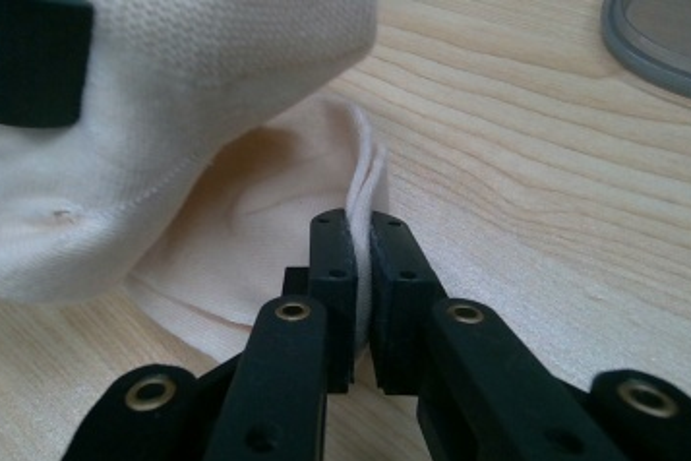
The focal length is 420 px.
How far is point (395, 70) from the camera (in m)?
0.15
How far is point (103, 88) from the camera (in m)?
0.07
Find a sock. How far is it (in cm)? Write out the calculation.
Location: (299, 169)
Edges: (213, 355), (372, 138)
Apparent size = √((372 − 213)² + (355 − 138)²) = 269 px
True size ≈ 7.0 cm
Distance from the camera = focal length × true size / apparent size = 420 × 7.0 / 269 = 10.9 cm
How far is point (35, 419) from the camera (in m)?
0.11
